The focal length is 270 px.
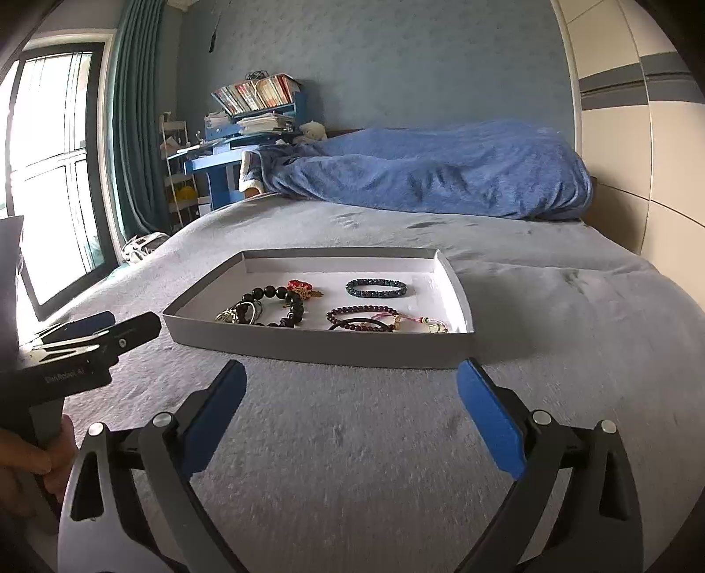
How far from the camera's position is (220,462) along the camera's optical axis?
131 millimetres

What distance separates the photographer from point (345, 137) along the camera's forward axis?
1.179 m

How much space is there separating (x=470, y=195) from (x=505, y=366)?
0.776 m

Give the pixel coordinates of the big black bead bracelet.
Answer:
(294, 309)

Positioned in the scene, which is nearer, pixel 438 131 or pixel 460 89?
pixel 438 131

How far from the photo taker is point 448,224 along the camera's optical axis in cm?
63.8

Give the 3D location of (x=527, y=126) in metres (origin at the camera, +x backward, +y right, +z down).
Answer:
(-0.810, 0.761, -0.691)

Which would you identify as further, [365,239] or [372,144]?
[372,144]

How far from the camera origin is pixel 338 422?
16.5 cm

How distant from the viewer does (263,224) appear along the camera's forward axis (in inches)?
27.26

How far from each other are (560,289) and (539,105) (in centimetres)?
175.6

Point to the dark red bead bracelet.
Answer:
(361, 315)

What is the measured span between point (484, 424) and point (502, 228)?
2.185 ft

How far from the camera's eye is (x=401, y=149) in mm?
1012

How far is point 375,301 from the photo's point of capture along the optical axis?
30.4 cm

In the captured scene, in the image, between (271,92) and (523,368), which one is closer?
(523,368)

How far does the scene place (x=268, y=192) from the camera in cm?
99.6

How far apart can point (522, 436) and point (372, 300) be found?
252 millimetres

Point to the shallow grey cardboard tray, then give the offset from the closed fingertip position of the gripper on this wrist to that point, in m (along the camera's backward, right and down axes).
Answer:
[317, 348], offset (-0.079, -0.025, 0.010)

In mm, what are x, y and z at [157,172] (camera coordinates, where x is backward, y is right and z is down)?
(-1561, -1468, -901)
